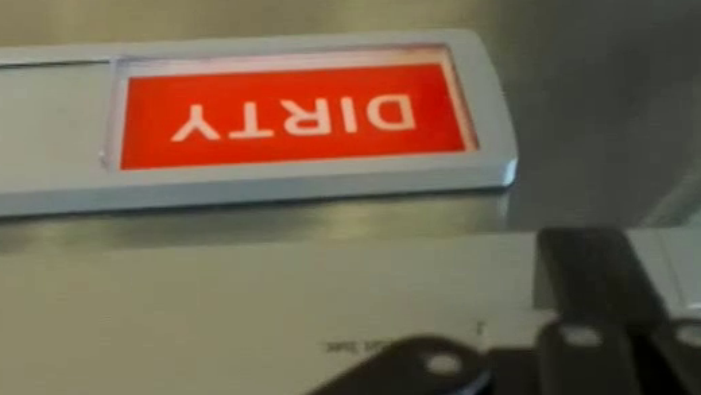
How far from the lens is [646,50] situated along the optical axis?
0.859 ft

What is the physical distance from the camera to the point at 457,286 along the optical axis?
181 mm

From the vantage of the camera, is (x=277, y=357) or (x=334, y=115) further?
(x=334, y=115)

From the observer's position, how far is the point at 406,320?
0.578ft

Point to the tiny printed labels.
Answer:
(357, 345)

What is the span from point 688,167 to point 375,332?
94 millimetres

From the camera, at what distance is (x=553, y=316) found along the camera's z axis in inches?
5.83

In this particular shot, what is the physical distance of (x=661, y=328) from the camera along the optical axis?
0.429 ft

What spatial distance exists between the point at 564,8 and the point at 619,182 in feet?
0.244

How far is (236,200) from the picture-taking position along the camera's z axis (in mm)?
209

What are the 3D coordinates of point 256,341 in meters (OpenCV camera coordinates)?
(-0.016, 0.025, 0.174)

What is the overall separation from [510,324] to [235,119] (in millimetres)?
83

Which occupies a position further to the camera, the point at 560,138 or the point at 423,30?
the point at 423,30

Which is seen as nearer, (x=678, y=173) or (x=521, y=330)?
(x=521, y=330)

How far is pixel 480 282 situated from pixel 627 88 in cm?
9.1

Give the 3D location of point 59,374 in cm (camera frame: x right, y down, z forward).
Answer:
(-4.9, 3.0, 17.1)

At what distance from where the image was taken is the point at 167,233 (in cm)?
20.6

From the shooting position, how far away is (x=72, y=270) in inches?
7.37
